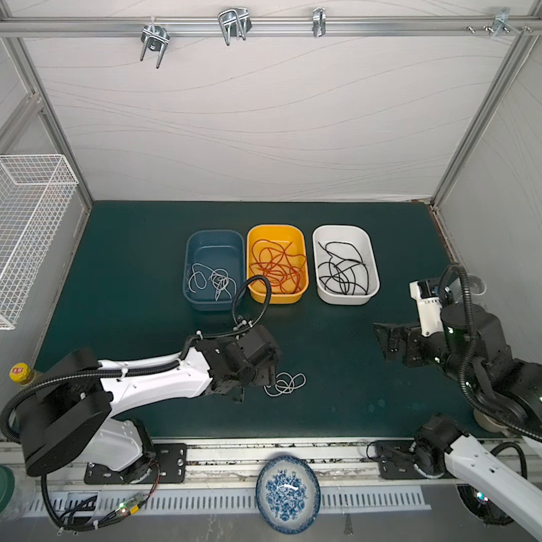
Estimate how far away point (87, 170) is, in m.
1.151
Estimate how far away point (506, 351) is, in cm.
49.2
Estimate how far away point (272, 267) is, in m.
1.057
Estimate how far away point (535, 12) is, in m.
0.813
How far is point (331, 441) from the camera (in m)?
0.784
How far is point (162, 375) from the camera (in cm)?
50.5
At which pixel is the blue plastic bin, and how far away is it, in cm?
(215, 261), 108.2 cm
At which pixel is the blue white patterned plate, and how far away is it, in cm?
(287, 495), 71.0 cm
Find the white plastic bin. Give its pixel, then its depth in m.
(347, 272), 1.048 m
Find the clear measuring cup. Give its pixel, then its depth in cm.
(474, 280), 82.3 cm
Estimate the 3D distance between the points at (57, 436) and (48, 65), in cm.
85.9
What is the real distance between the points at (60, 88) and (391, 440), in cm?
114.4
